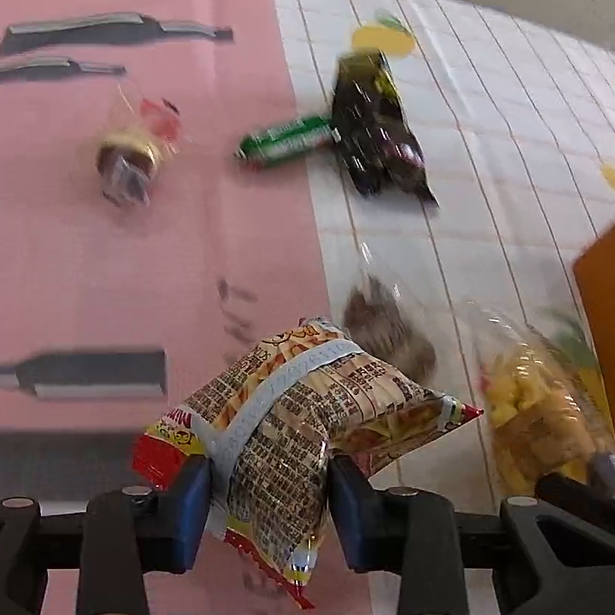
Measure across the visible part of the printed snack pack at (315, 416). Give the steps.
True size: about 6.1 cm
Edges: (225, 522), (370, 354)
Apparent size = sqrt((370 - 225)^2 + (522 - 354)^2) = 222 px
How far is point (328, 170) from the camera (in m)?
0.311
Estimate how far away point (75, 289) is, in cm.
25.1
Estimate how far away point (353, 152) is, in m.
0.296
